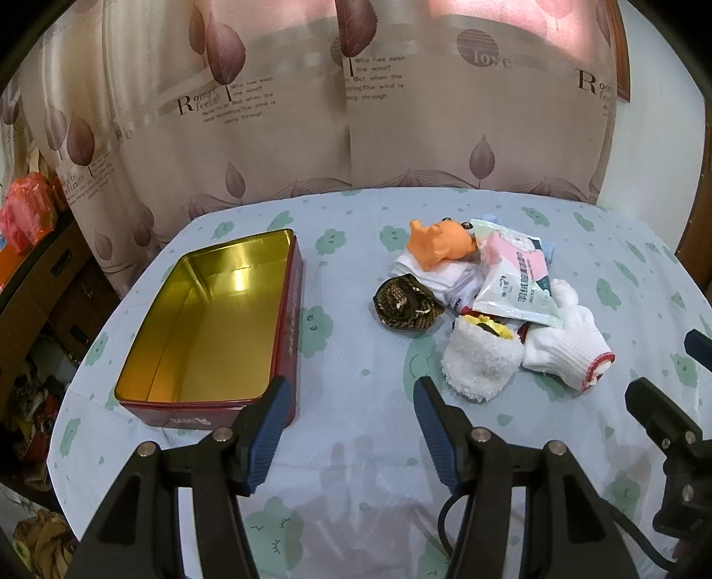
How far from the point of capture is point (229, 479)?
59 mm

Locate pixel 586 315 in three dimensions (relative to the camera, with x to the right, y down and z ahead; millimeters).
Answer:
(228, 9, 192)

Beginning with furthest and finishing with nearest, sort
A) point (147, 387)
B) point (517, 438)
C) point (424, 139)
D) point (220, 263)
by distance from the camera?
point (424, 139) > point (220, 263) > point (147, 387) > point (517, 438)

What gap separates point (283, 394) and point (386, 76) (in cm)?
44.6

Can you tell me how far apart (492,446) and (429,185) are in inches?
20.19

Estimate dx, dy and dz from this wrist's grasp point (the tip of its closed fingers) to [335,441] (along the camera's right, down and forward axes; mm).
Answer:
(-11, 67, 58)

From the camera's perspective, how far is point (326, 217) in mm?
444

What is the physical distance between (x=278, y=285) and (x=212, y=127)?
39.2 centimetres

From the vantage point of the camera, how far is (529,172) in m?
0.41

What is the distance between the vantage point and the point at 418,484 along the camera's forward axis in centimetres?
15.6

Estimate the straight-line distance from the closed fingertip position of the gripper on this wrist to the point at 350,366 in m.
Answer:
0.11

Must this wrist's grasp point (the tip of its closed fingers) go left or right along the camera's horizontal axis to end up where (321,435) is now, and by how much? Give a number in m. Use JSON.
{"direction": "left", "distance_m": 0.022}

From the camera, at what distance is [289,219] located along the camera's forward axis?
46.0 centimetres

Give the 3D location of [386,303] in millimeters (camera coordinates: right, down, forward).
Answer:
(34, -4, 264)

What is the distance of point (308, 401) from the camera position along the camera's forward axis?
0.709 feet

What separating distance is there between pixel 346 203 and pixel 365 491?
444 mm

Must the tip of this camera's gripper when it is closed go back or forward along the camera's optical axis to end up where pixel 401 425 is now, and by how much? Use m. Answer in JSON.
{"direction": "forward", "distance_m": 0.061}

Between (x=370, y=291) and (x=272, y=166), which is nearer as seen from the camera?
(x=370, y=291)

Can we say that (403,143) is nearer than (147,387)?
No

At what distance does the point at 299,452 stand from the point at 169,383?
6.71 inches

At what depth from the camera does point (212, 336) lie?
0.28m

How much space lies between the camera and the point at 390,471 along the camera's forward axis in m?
0.17

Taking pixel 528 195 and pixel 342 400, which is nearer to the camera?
pixel 342 400

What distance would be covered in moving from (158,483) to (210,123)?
588 millimetres

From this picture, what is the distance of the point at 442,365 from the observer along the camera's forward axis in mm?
214

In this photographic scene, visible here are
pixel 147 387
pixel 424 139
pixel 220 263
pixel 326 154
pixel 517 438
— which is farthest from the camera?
pixel 326 154

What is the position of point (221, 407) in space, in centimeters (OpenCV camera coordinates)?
(-9.2, 7.1, 16.8)
